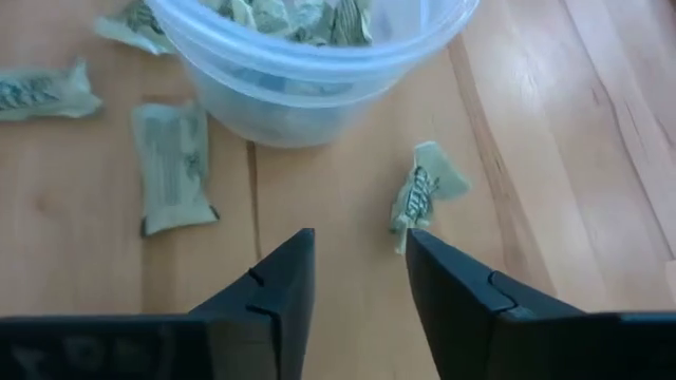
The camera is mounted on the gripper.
From the camera's view, a person staring at the translucent cup hears 'look at the green-and-white packet near (40, 91)'. Which way do they turn, left or right?
(A) right
(B) left
Answer:
B
To focus on the translucent cup instead of the green-and-white packet near (40, 91), should a photographer set the lens farther or nearer?
(A) farther
(B) nearer
Answer:
B
If the arm drove the camera straight at either of the translucent cup or the green-and-white packet near (40, 91) at the same speed, which would leave more time to stop before impact?
(A) the green-and-white packet
(B) the translucent cup
Answer:
A
If this photo is mirrored horizontally, which side of the green-and-white packet near (40, 91) will the translucent cup be on, left or right?
(A) right
(B) left
Answer:
B
